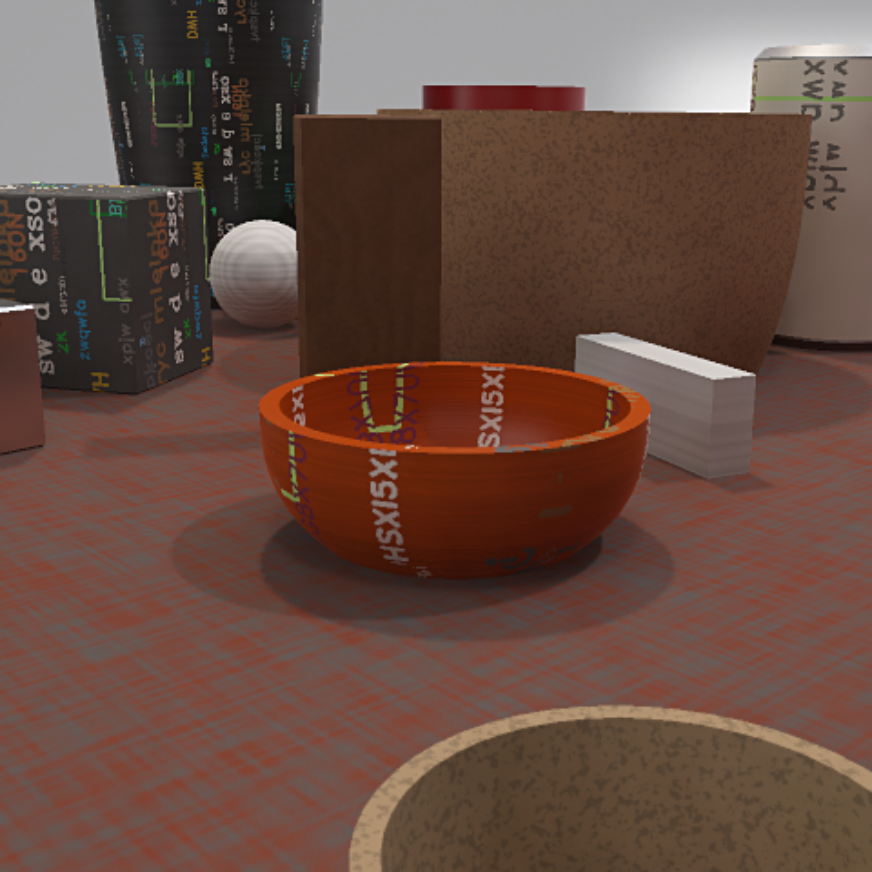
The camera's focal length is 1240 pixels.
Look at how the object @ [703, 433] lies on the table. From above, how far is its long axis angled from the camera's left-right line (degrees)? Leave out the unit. 65
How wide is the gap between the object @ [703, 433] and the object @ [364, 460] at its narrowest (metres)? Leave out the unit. 0.03
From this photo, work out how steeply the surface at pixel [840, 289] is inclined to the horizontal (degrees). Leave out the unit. 90
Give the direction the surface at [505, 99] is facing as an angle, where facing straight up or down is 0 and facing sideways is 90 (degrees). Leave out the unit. 90
